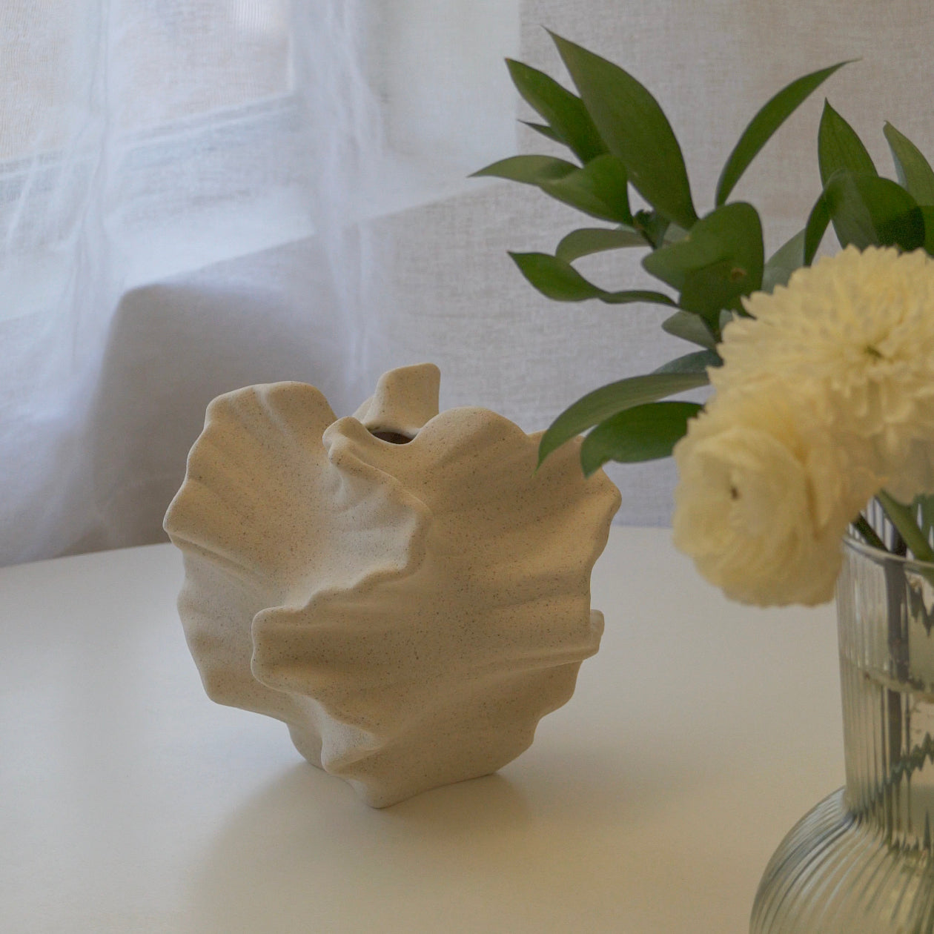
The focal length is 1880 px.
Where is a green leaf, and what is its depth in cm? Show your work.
Position in the image: (633, 131)
Endpoints: (553, 33), (693, 222)
Size in the image = sqrt((693 - 553)^2 + (222 - 33)^2) = 235 px
Actual size ≈ 8.8 cm
Distance from the camera = focal length * actual size / size in the image = 1880 * 8.8 / 235 = 70.4 cm
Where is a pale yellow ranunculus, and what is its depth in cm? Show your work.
Position in the image: (765, 499)
Endpoints: (735, 391), (793, 603)
Size in the image = sqrt((793 - 735)^2 + (603 - 391)^2) = 220 px
Actual size ≈ 6.7 cm
Distance from the camera = focal length * actual size / size in the image = 1880 * 6.7 / 220 = 57.3 cm
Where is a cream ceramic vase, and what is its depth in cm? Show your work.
Position in the image: (386, 577)
Endpoints: (187, 469), (577, 674)
Size in the image = sqrt((577 - 187)^2 + (674 - 469)^2) = 441 px
Actual size ≈ 22.1 cm
Distance from the camera = focal length * actual size / size in the image = 1880 * 22.1 / 441 = 94.2 cm
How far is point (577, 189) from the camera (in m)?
0.696
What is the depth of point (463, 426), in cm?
94.0
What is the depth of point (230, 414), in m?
0.992
